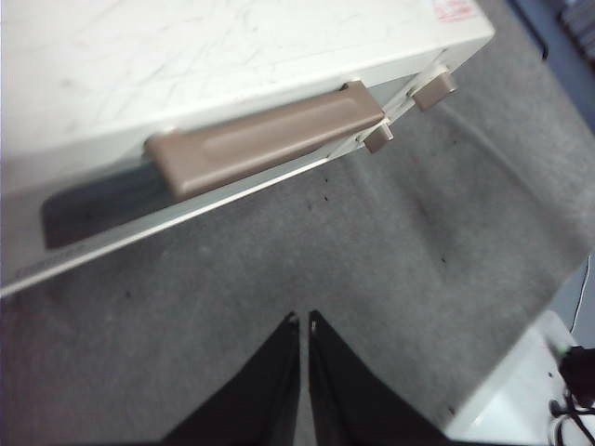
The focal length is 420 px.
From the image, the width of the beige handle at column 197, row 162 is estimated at 27 millimetres.
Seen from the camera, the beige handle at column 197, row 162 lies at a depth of 181 millimetres.
